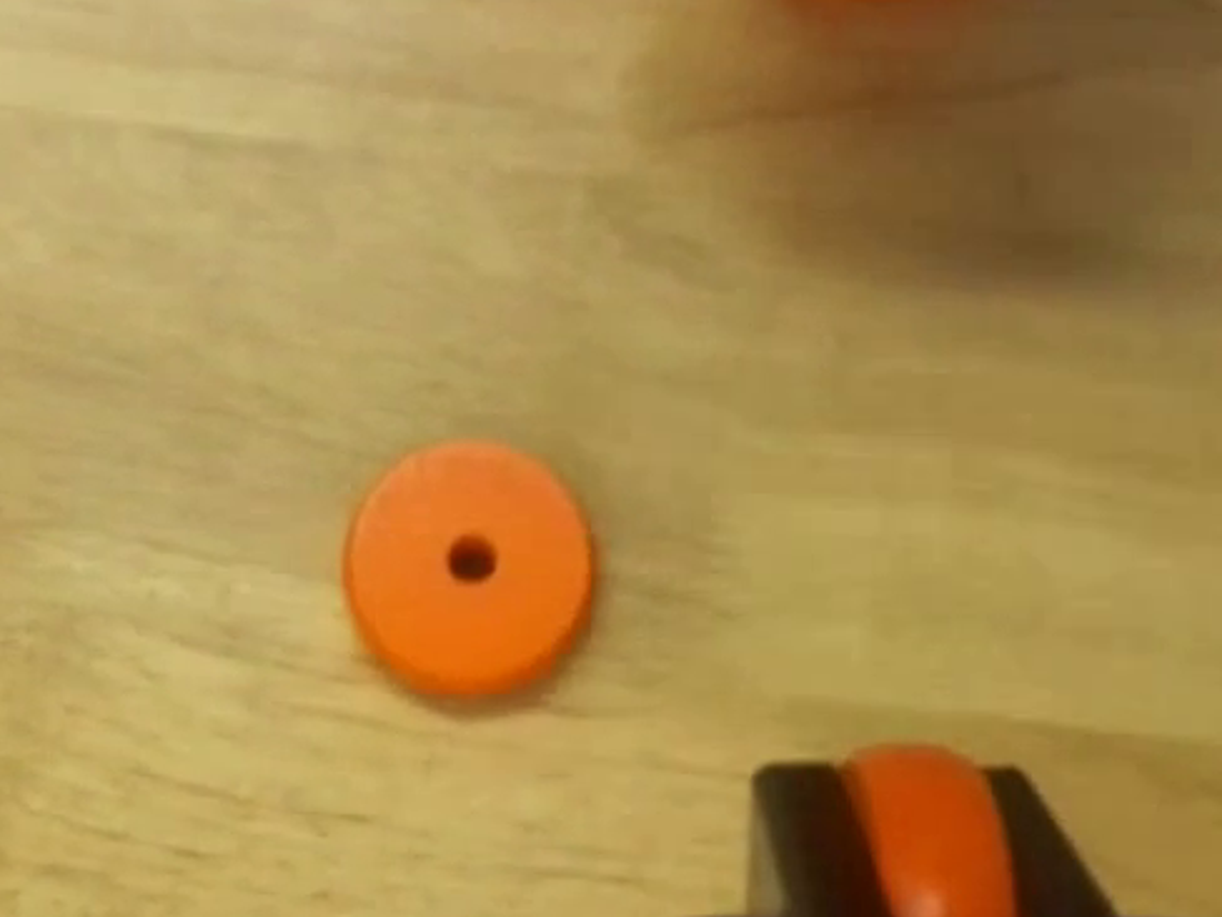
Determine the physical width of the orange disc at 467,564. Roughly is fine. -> 4 cm
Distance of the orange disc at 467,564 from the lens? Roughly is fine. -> 27 cm
